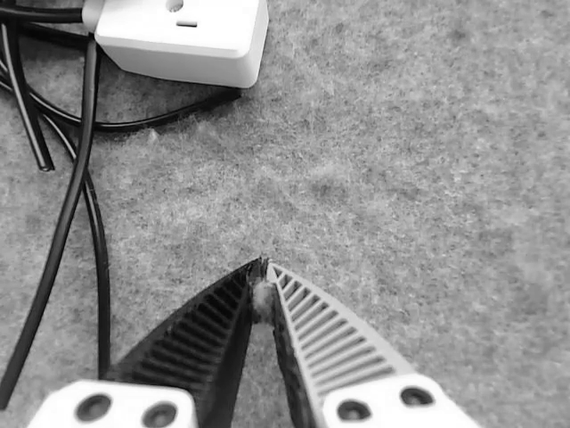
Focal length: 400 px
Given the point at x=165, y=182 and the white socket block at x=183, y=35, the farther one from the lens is the point at x=165, y=182.
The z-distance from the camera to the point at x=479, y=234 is 6 in.
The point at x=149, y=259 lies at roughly 6 in from the camera.
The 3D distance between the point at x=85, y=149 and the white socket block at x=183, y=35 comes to 2 in.
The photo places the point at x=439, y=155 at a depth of 6 in.
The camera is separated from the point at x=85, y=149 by 6 in.
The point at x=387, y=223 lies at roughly 6 in from the camera.
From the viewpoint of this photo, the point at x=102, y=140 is 6 in away.
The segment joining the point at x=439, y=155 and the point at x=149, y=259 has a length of 5 in.
